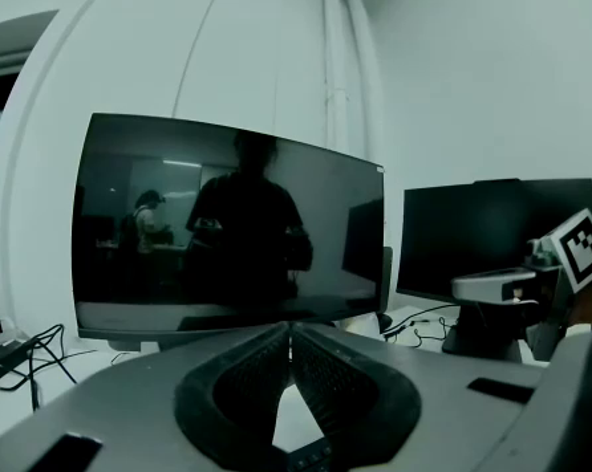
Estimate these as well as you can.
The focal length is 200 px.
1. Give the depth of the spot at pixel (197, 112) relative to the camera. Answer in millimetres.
480
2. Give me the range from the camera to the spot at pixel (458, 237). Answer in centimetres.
45.9
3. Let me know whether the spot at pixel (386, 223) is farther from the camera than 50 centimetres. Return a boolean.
true
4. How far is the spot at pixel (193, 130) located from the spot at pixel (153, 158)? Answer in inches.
3.1
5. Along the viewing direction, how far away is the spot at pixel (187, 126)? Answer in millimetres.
275
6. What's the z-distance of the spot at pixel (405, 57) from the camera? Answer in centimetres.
81.1
